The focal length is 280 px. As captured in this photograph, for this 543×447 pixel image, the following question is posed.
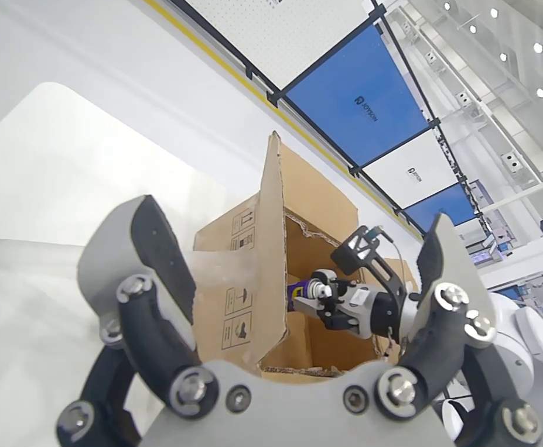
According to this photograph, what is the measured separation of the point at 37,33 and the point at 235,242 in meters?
1.40

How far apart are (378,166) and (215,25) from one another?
2.33m

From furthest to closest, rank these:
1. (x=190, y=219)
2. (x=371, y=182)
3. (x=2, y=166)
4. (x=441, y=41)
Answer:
(x=441, y=41) > (x=371, y=182) > (x=190, y=219) > (x=2, y=166)

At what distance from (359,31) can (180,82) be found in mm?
1467

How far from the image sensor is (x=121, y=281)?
0.278ft

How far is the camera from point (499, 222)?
500.8cm

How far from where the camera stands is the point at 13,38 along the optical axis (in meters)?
1.01

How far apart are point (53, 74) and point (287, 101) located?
1.90 meters

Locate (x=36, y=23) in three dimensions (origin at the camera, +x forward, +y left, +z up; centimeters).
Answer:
(110.3, 97.7, 82.1)

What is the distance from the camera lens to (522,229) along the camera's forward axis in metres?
4.92

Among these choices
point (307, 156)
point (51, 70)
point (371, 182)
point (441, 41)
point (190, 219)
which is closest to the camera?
point (190, 219)

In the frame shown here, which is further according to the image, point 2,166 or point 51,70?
point 51,70

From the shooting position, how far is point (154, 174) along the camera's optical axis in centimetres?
49.4

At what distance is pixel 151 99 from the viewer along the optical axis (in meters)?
1.44

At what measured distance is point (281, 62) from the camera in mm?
2255

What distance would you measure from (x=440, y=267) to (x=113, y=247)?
10.5cm

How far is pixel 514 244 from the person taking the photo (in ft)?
16.16

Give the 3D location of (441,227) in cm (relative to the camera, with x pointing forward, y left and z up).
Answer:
(10.2, -6.5, -0.2)

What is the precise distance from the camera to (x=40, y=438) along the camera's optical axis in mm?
273

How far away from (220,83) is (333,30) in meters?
0.99

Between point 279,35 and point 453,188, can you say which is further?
point 453,188

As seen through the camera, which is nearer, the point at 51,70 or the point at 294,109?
the point at 51,70

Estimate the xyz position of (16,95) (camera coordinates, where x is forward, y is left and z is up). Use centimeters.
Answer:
(95.8, 88.4, 44.2)
